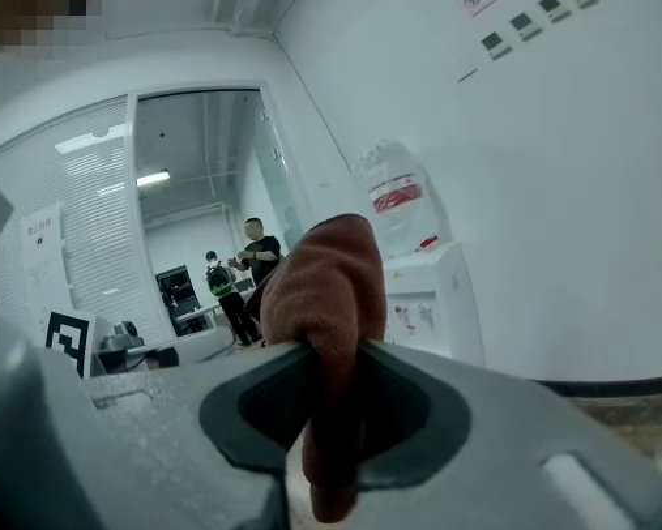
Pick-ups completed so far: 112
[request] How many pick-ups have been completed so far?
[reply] 112 pick-ups
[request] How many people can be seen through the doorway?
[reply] Two people
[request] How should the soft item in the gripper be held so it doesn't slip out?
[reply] With a firm, steady grip
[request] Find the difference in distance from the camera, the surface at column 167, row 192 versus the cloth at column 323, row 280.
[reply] 314.6 cm
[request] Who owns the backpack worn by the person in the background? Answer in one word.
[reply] Unknown
